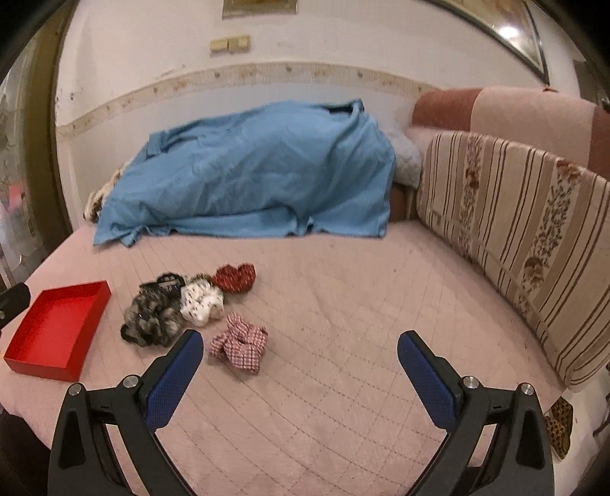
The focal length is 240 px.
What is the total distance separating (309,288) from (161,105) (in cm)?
100.9

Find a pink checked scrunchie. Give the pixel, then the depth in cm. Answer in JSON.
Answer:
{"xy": [239, 343], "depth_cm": 28.1}

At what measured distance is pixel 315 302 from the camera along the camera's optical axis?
40.2 centimetres

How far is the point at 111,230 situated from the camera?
58.9cm

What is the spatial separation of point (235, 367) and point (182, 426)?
0.363 feet

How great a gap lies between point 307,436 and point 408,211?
76.6 centimetres

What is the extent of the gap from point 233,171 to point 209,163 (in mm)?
94

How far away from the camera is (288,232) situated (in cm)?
62.1

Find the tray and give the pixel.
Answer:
(57,327)

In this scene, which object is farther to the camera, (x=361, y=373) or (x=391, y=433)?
(x=361, y=373)

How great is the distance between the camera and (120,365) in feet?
0.808

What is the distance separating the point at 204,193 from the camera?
610 millimetres

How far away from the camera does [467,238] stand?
1.620 ft

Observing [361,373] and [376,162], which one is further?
[376,162]

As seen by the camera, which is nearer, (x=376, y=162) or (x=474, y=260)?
(x=474, y=260)

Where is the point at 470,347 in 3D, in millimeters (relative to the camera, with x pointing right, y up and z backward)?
(276, -137, -291)

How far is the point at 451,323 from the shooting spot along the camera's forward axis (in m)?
0.341

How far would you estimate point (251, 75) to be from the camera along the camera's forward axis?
71.0cm

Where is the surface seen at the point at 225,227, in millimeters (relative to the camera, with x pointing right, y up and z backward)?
(-212, 103, -634)

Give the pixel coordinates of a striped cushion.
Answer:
[514,237]
